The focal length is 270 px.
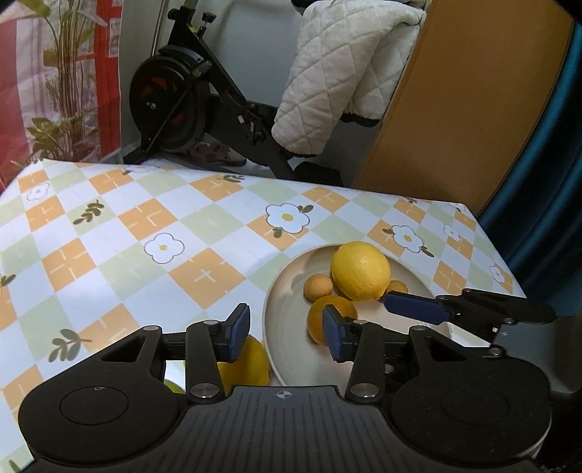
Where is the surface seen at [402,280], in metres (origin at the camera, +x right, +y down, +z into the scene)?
(0.133, 0.038, 0.286)

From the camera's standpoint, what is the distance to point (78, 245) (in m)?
0.237

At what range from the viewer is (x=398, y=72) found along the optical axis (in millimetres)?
564

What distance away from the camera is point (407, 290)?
0.877ft

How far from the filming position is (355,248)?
252mm

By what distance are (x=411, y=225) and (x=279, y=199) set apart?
0.211 m

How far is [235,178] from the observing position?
1.257ft

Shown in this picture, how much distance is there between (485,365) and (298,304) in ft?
0.656

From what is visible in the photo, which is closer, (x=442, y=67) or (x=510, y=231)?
(x=442, y=67)

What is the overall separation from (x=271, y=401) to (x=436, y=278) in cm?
34.3

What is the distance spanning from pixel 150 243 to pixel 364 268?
0.217 metres

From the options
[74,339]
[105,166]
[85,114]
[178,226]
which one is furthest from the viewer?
[85,114]

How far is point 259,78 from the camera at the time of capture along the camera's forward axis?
106.6 centimetres

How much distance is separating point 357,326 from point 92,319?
221mm

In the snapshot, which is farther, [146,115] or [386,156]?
[146,115]

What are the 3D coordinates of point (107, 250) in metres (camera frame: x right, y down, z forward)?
(-0.188, 0.004, 0.245)

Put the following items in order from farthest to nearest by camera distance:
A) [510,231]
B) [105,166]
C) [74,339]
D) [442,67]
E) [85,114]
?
[85,114]
[510,231]
[442,67]
[105,166]
[74,339]

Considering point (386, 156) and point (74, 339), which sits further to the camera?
point (386, 156)

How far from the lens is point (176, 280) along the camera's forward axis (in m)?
0.245

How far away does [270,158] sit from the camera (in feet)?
3.251

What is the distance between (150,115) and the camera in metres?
1.008

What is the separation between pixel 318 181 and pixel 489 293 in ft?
3.381

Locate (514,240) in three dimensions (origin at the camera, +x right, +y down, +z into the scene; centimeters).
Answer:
(52.4, -1.4, 45.5)
